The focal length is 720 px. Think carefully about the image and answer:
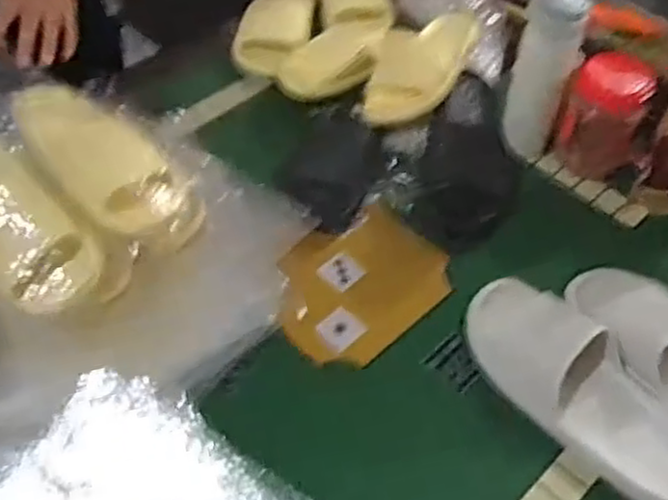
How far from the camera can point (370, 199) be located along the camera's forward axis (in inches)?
36.03

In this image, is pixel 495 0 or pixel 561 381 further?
pixel 495 0

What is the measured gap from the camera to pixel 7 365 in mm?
718

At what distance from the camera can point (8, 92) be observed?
0.86 m

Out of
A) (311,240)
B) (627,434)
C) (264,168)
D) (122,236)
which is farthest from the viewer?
(264,168)

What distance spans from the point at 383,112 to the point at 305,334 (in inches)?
13.56

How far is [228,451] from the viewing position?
0.67 metres

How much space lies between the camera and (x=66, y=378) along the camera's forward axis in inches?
28.45

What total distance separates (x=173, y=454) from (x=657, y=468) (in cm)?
46.0

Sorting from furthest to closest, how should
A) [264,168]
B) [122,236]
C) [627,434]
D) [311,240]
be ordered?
[264,168], [311,240], [122,236], [627,434]

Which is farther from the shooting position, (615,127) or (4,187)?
(615,127)

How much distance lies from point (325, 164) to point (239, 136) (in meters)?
0.12

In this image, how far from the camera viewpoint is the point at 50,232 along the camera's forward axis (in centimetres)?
71.8

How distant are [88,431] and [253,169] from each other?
423 mm

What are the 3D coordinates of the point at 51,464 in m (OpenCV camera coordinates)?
(-0.254, 0.193, 0.649)

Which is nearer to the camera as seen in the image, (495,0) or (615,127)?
(615,127)

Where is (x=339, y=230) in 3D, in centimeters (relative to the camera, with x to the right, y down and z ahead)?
(0.7, -2.4, 88.6)

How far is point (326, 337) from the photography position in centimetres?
77.1

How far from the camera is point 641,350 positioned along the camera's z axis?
2.368ft

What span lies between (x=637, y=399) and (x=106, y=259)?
55.8cm

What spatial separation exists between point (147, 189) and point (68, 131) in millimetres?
143

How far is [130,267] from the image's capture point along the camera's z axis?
0.78 m

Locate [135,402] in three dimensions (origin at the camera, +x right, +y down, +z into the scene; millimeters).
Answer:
(-189, 145, 687)
